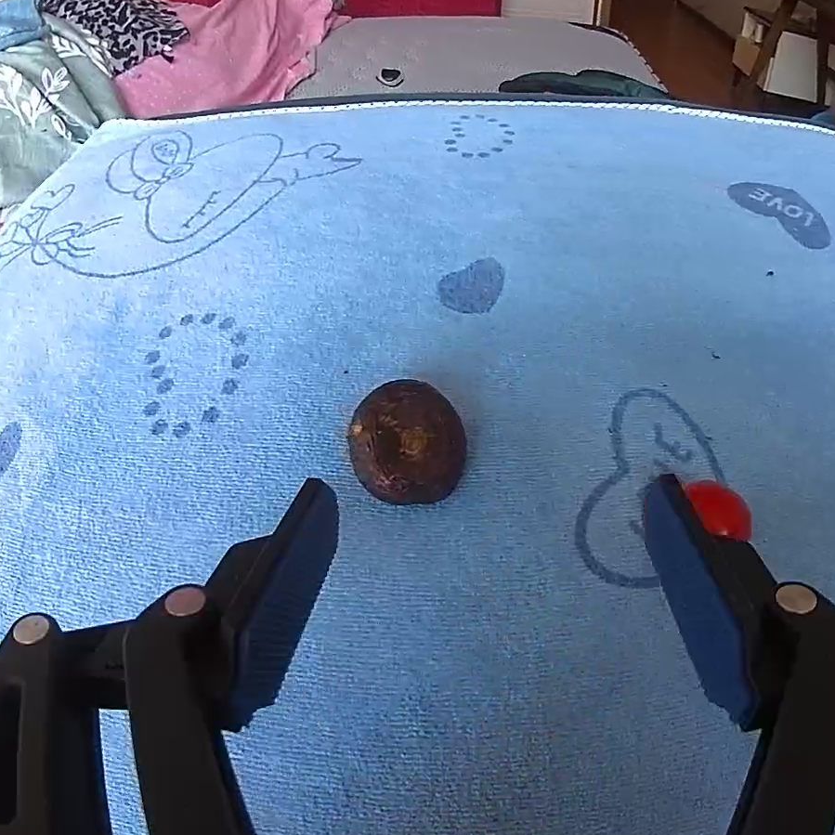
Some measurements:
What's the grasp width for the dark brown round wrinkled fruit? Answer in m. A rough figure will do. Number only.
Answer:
0.04
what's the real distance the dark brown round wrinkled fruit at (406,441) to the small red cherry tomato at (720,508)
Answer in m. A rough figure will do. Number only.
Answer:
0.10
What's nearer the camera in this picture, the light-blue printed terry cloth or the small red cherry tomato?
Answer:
small red cherry tomato
